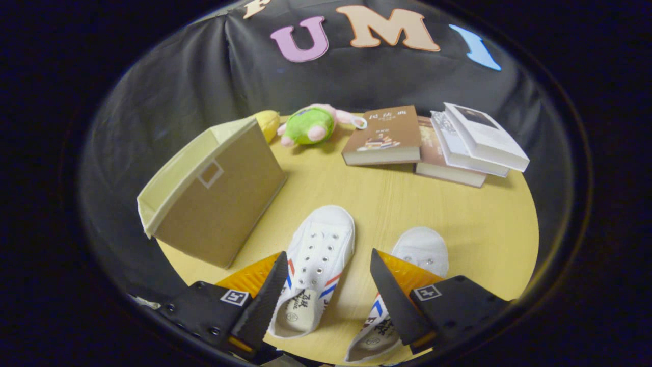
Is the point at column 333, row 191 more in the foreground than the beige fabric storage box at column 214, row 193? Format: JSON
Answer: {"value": false}
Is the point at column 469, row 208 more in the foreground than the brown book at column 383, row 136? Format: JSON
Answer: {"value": true}
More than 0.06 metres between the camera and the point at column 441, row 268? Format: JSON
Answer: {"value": true}
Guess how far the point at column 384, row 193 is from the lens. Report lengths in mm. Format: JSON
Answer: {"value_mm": 298}
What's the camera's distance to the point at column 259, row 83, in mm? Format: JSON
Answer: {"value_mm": 703}
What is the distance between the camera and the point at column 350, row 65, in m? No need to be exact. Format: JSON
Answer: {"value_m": 0.52}
